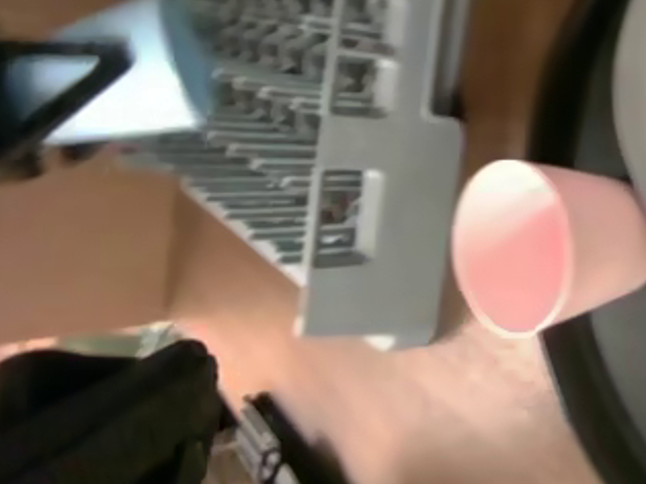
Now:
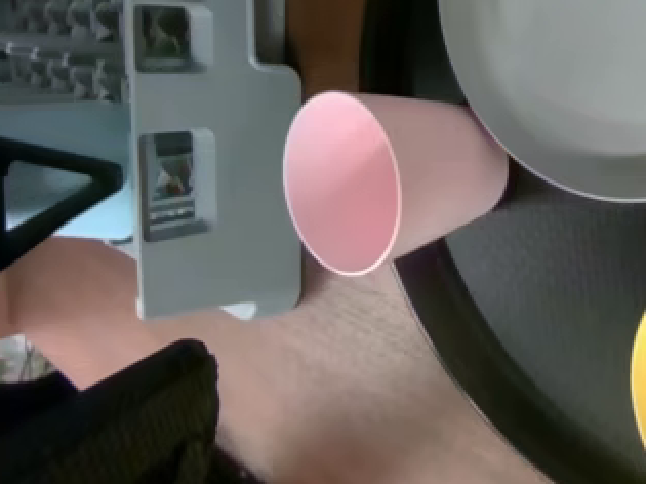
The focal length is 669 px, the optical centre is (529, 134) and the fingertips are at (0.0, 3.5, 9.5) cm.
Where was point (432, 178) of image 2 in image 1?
[596, 254]
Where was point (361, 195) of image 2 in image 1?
[527, 260]
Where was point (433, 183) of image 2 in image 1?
[597, 258]
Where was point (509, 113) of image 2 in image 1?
out of view
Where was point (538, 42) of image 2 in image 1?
out of view
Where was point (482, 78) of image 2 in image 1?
out of view
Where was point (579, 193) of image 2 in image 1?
out of view
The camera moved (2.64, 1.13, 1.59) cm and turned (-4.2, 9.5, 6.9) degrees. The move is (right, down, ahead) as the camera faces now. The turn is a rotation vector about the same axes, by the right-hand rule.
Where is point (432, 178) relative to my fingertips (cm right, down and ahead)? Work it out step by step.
Match in image 1: (596, 254)
Lens distortion: small
Without the rotation = (596, 254) rotated by (4.2, -9.5, -6.9) degrees = (496, 201)
Shift in x = 496 - 432 = 64 px
Pixels from centre = 496 - 529 = -33 px
Depth = (focal length * move right - pixels from centre * move ahead) / shift = (669 * 2.64 - (-33) * 1.59) / 64 = (1766.16 - (-52.47)) / 64 = 1818.63 / 64 = 28.4 cm
Right of the camera = (x - centre x) * depth / focal length = (432 - 529) * 28.4 / 669 = -4.1 cm
Down from the camera = (y - centre y) * depth / focal length = (178 - 134) * 28.4 / 669 = 1.9 cm
Offset = (right, down, depth) - fingertips = (-4.1, 1.9, 28.4) - (0.0, 3.5, 9.5) = (-4.1, -1.6, 18.9) cm
Would the fingertips close on that exact spot? no
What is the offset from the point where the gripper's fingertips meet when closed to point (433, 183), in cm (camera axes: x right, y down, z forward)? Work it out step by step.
Match in image 1: (597, 258)
Lens distortion: small
Without the rotation = (597, 258) rotated by (4.2, -9.5, -6.9) degrees = (497, 205)
Shift in x = 497 - 433 = 64 px
Pixels from centre = 497 - 529 = -32 px
Depth = (focal length * move right - pixels from centre * move ahead) / shift = (669 * 2.64 - (-32) * 1.59) / 64 = (1766.16 - (-50.88)) / 64 = 1817.04 / 64 = 28.4 cm
Right of the camera = (x - centre x) * depth / focal length = (433 - 529) * 28.4 / 669 = -4.1 cm
Down from the camera = (y - centre y) * depth / focal length = (183 - 134) * 28.4 / 669 = 2.1 cm
Offset = (right, down, depth) - fingertips = (-4.1, 2.1, 28.4) - (0.0, 3.5, 9.5) = (-4.1, -1.4, 18.9) cm
Would the fingertips close on that exact spot? no
